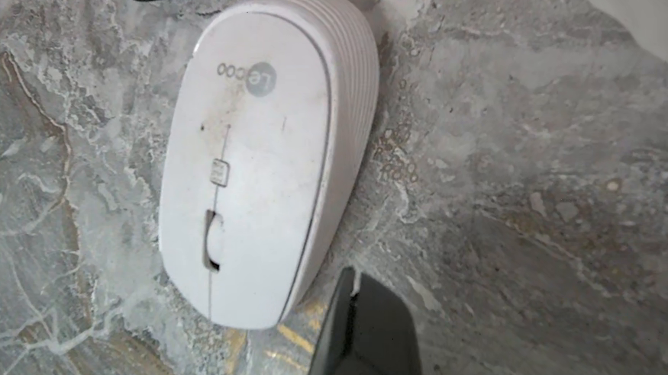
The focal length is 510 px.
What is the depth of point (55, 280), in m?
0.20
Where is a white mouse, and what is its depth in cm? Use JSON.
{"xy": [279, 86], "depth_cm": 13.8}
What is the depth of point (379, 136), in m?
0.16
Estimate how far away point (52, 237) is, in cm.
20.8
